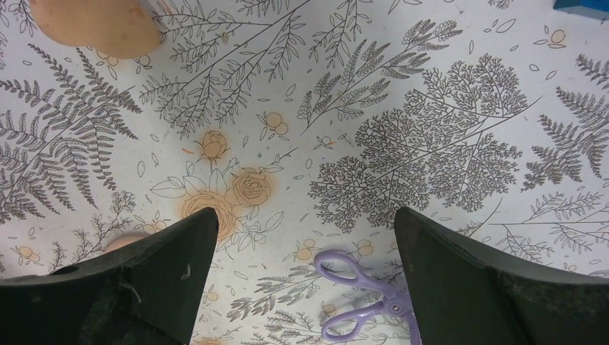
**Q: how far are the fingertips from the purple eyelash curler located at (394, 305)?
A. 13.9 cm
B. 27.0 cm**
A

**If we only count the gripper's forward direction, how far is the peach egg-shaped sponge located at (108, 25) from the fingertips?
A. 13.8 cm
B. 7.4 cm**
B

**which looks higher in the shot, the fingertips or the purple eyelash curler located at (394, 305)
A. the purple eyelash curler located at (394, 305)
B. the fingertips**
B

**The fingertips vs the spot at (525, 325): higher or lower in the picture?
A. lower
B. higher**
B

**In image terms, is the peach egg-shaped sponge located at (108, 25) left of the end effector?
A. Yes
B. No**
A

